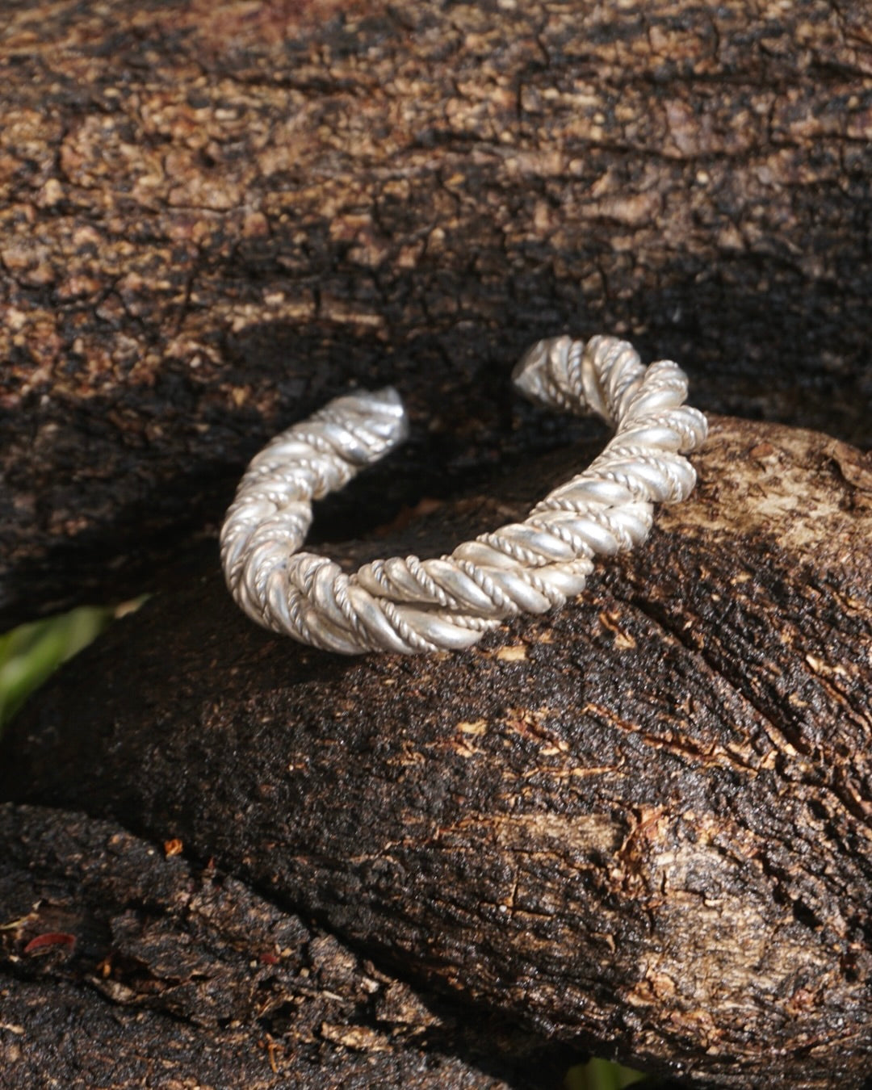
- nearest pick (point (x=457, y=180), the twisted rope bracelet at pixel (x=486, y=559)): The twisted rope bracelet at pixel (x=486, y=559)
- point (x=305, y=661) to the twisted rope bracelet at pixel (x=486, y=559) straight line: 3.2 centimeters
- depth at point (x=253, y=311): 26.2 centimeters
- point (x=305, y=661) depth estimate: 23.5 centimeters
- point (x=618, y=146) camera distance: 25.8 centimeters
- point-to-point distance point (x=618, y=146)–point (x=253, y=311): 6.1 centimeters
